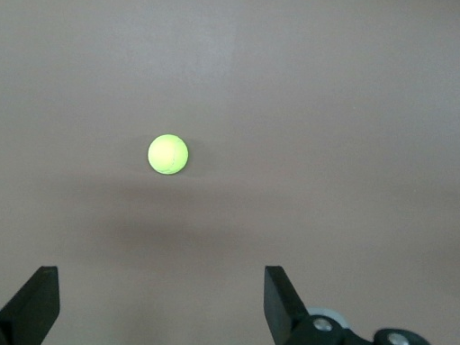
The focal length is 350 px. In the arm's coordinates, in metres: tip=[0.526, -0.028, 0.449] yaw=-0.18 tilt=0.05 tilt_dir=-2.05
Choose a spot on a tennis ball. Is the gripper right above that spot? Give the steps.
Tennis ball: pixel (168, 149)
Where the gripper would land: (182, 143)
Gap right in the picture ≈ -0.021 m
Gap up in the picture ≈ -0.008 m
Picture right, in the arm's axes = (cos(yaw), sin(yaw)) = (cos(-0.18), sin(-0.18)) = (0.984, -0.179)
Picture up, in the arm's axes = (-sin(yaw), cos(yaw)) = (0.179, 0.984)
Move = gap right × picture right + gap up × picture up = -0.021 × (0.984, -0.179) + (-0.008) × (0.179, 0.984) = (-0.022, -0.004) m
Target = tip + move = (0.526, -0.028) + (-0.022, -0.004) = (0.504, -0.032) m
Length of the move = √((-0.022)² + (-0.004)²) = 0.022 m
Lined up (within 0.02 m)? 0.022 ≥ 0.02, so no
